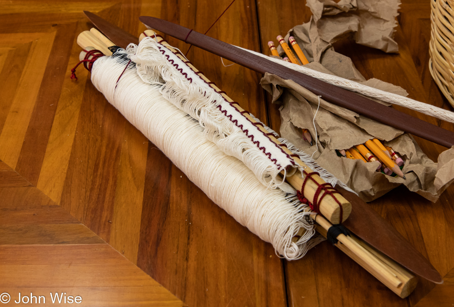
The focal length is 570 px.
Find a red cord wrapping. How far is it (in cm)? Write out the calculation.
Pixel: (318, 190)
Opposite edges: (302, 182), (343, 212)
Span in pixels = √((343 - 302)² + (212 - 182)²) = 51 px
Actual span ≈ 4.5 cm
Depth = focal length × actual span / span in pixels = 570 × 4.5 / 51 = 50.3 cm
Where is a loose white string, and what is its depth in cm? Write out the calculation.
Pixel: (316, 127)
Opposite edges: (313, 157), (318, 96)
Span in pixels = √((318 - 313)² + (157 - 96)²) = 61 px
Actual span ≈ 6.5 cm
Depth = focal length × actual span / span in pixels = 570 × 6.5 / 61 = 60.7 cm
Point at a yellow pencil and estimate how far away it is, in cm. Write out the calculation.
Pixel: (384, 158)
Opposite edges: (366, 141), (405, 178)
Span in pixels = √((405 - 366)² + (178 - 141)²) = 54 px
Actual span ≈ 5.5 cm
Depth = focal length × actual span / span in pixels = 570 × 5.5 / 54 = 58.1 cm
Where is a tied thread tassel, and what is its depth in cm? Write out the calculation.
Pixel: (87, 61)
Opposite edges: (70, 76), (99, 50)
Span in pixels = √((99 - 70)² + (76 - 50)²) = 39 px
Actual span ≈ 4.6 cm
Depth = focal length × actual span / span in pixels = 570 × 4.6 / 39 = 67.2 cm
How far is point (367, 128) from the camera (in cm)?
59.2
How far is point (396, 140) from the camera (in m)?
0.585
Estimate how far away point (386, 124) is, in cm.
58.9
